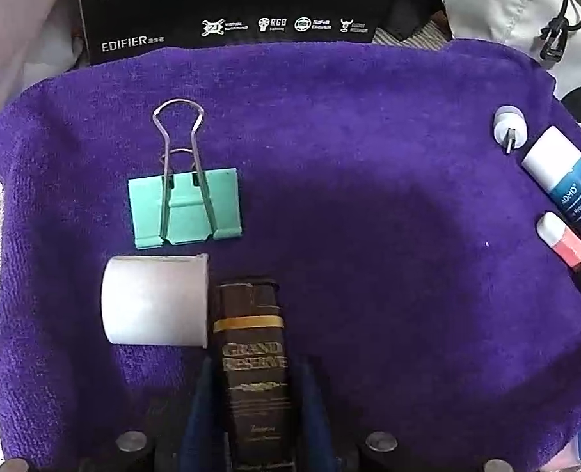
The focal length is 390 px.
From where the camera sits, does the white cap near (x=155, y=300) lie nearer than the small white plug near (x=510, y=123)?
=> yep
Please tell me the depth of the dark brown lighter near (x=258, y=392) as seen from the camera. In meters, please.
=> approx. 0.111 m
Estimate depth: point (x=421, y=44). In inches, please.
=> approx. 12.1 in
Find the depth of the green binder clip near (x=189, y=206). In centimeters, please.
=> approx. 14.2 cm
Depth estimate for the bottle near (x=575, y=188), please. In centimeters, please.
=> approx. 18.4 cm
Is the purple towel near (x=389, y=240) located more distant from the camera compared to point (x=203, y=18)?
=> nope
